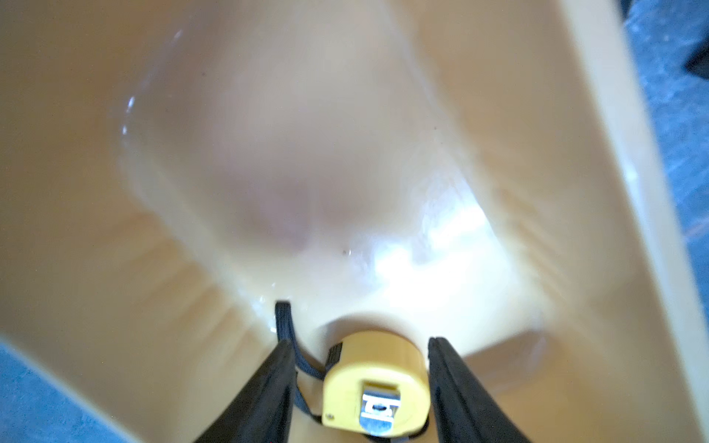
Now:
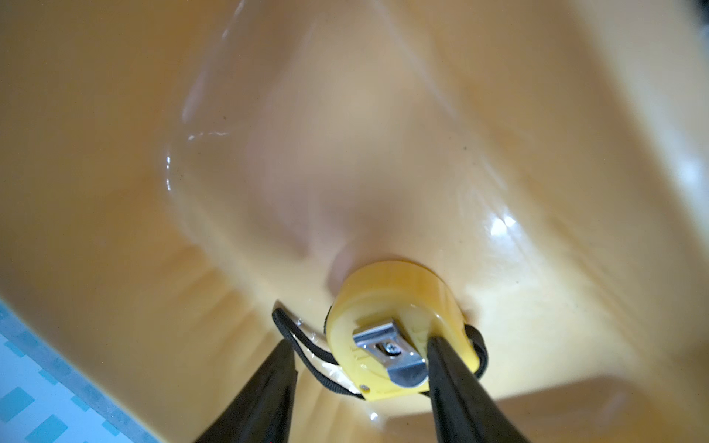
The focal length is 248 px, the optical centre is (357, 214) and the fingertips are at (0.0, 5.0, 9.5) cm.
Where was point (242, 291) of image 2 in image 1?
[222, 286]
